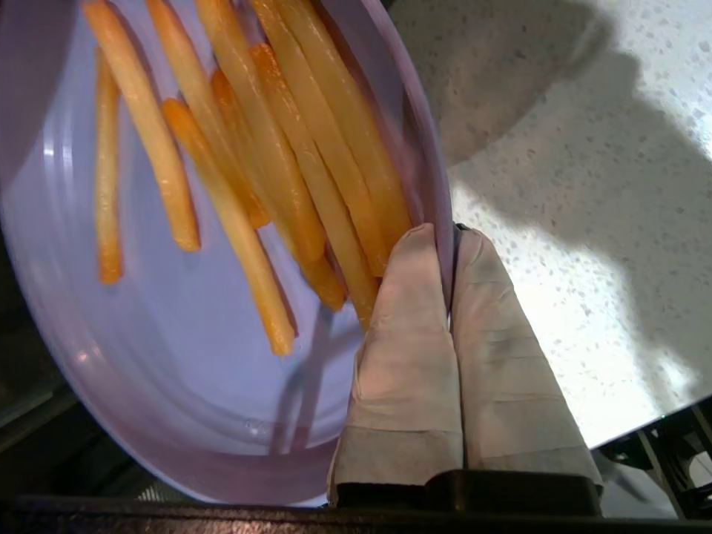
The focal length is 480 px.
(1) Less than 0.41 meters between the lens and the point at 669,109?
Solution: Yep.
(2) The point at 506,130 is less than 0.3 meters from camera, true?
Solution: Yep.
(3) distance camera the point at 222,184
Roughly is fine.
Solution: 0.16 meters or so.
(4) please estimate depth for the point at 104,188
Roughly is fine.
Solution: Approximately 0.19 meters.
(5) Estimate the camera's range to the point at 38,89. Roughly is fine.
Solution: 0.18 meters, roughly.
